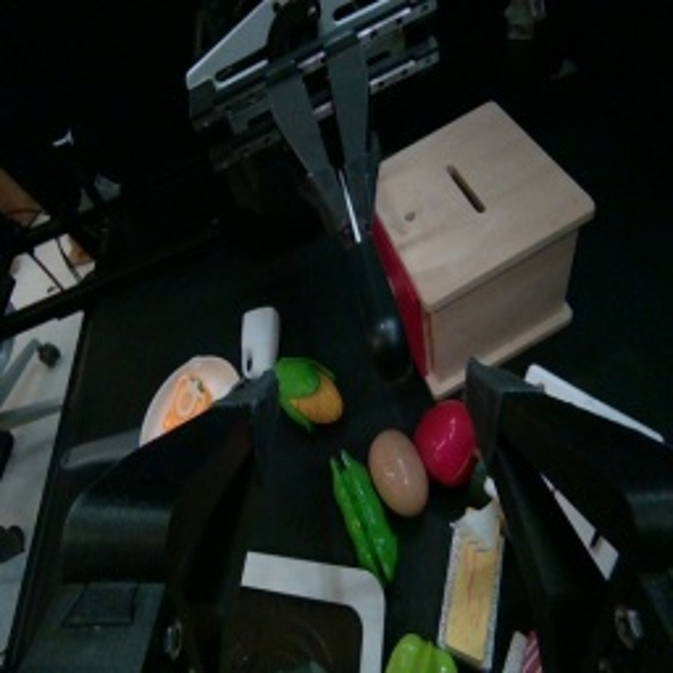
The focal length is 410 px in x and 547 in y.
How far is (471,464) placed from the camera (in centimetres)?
33.7

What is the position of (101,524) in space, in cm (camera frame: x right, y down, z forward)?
(-3.3, 2.0, 5.6)

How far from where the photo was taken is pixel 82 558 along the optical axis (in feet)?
0.183

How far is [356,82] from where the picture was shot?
0.205 m

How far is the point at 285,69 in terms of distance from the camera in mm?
198

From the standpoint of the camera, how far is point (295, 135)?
0.204 m

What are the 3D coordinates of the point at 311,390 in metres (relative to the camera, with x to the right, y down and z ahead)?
(-0.026, 0.040, 0.395)

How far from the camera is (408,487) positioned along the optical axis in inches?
13.00

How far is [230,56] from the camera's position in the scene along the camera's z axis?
0.701 ft

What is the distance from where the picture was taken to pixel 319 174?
0.202 metres

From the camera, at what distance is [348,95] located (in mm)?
206
